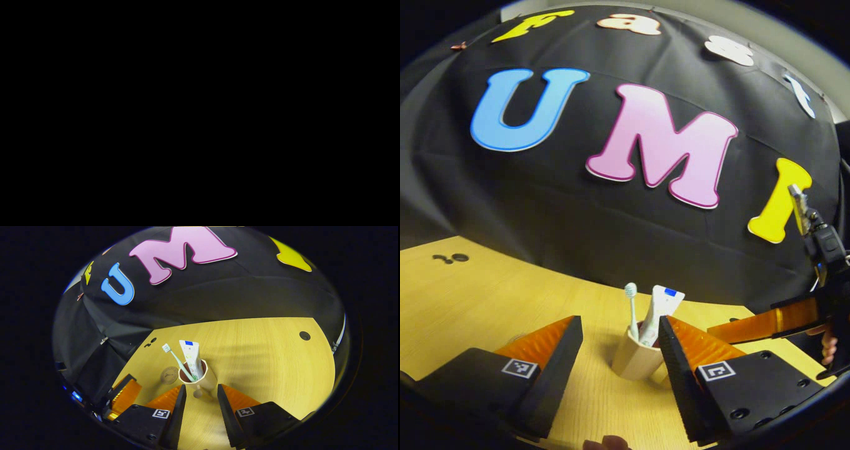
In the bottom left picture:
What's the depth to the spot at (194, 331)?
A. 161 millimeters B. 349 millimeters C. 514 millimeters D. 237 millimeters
C
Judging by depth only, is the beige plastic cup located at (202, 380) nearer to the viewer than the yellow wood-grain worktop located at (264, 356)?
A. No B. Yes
B
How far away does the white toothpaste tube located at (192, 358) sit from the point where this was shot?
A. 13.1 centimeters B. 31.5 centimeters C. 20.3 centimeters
C
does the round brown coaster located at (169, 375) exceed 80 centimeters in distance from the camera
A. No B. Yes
A
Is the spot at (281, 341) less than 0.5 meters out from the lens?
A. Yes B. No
A
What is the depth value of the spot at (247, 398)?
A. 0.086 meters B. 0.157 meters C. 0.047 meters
A
